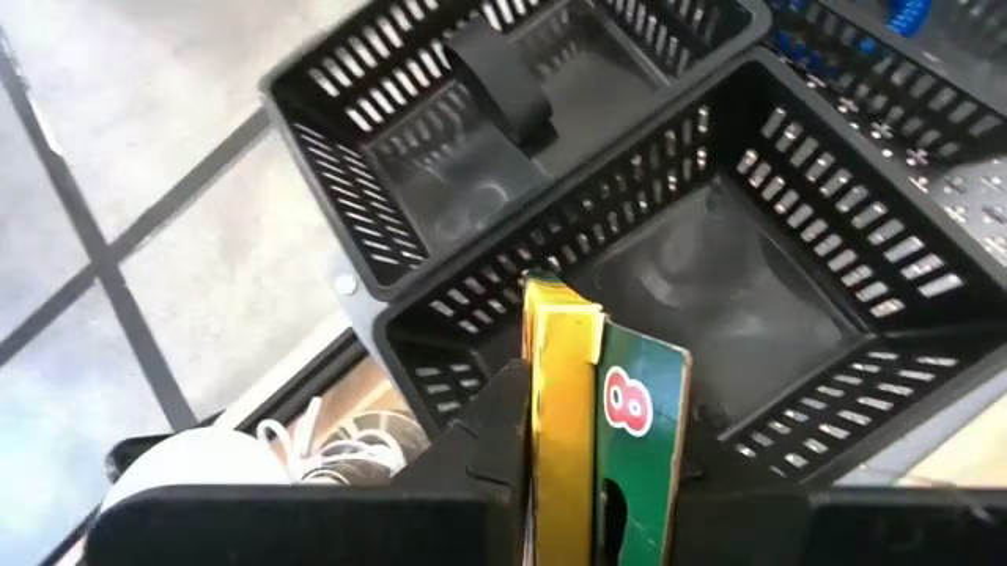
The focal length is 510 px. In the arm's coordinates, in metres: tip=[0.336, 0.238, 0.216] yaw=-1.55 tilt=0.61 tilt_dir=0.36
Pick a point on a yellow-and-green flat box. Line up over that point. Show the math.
Yellow-and-green flat box: at (606, 400)
Going straight down, the gripper lands at: (590, 388)
Offset right in the image ≈ 0.013 m
Offset up in the image ≈ -0.004 m
Image right, in the arm's axes = (cos(yaw), sin(yaw)) = (cos(-1.55), sin(-1.55)) = (0.021, -1.000)
Image up, in the arm's axes = (-sin(yaw), cos(yaw)) = (1.000, 0.021)
Move = offset right × image right + offset up × image up = 0.013 × (0.021, -1.000) + (-0.004) × (1.000, 0.021) = (-0.004, -0.013) m
Goal = tip + move = (0.336, 0.238) + (-0.004, -0.013) = (0.332, 0.225) m
Length of the move = √((-0.004)² + (-0.013)²) = 0.014 m
Lined up before moving (within 0.02 m)? 0.014 < 0.02, so yes
